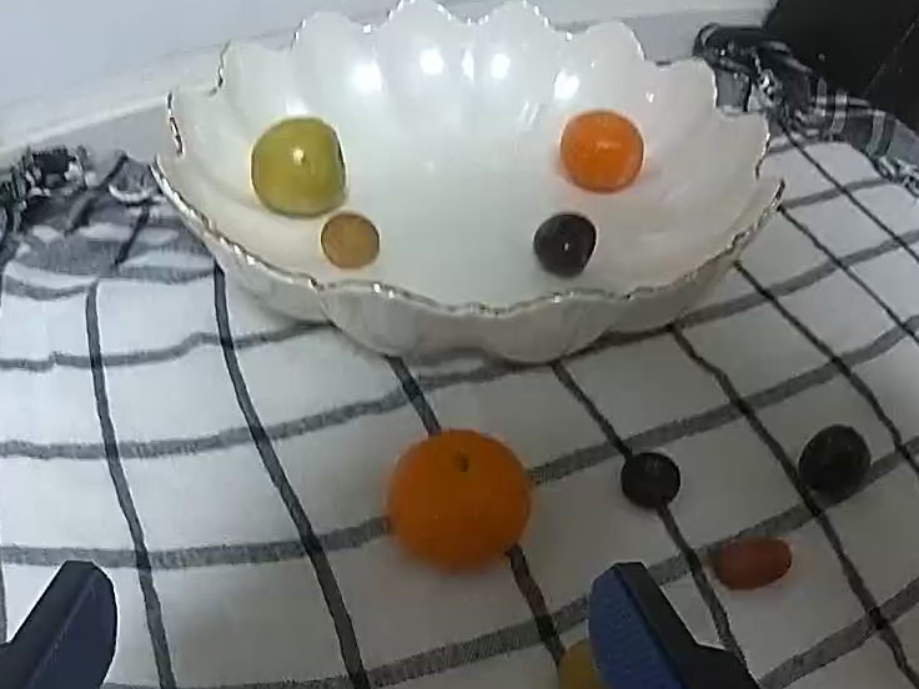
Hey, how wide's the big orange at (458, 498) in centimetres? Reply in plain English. The span of the big orange at (458, 498) from edge to edge is 4.7 centimeters.
